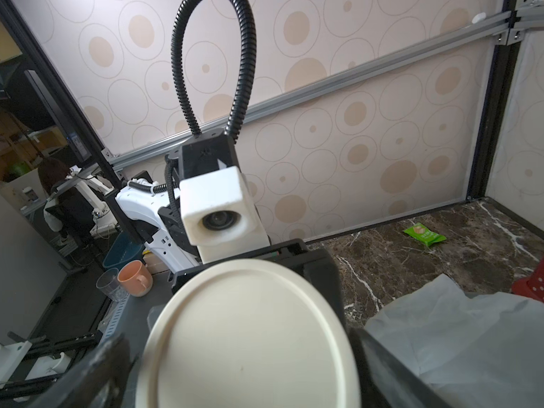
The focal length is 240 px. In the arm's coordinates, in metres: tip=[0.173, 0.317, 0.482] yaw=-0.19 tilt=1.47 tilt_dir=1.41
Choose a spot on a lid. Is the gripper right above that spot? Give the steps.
Lid: pixel (249, 346)
Going straight down, the gripper lands at: (239, 343)
Offset right in the image ≈ 0.008 m
Offset up in the image ≈ -0.009 m
Image right, in the arm's axes = (cos(yaw), sin(yaw)) = (cos(-0.19), sin(-0.19)) = (0.982, -0.189)
Image up, in the arm's axes = (-sin(yaw), cos(yaw)) = (0.189, 0.982)
Move = offset right * image right + offset up * image up = 0.008 * (0.982, -0.189) + (-0.009) * (0.189, 0.982) = (0.006, -0.010) m
Goal = tip + move = (0.173, 0.317) + (0.006, -0.010) = (0.179, 0.307) m
Distance to move = sqrt(0.006^2 + (-0.010)^2) = 0.012 m
Lined up (within 0.02 m)? 0.012 < 0.02, so yes
